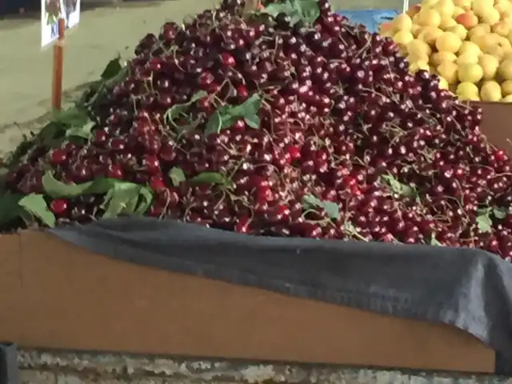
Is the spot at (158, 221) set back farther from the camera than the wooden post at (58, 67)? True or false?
false
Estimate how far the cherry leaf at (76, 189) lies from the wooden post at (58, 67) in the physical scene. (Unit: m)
0.38 m
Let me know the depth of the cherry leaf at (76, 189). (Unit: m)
1.61 m
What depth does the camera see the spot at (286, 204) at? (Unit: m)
1.61 m
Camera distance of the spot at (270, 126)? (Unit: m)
1.71 m
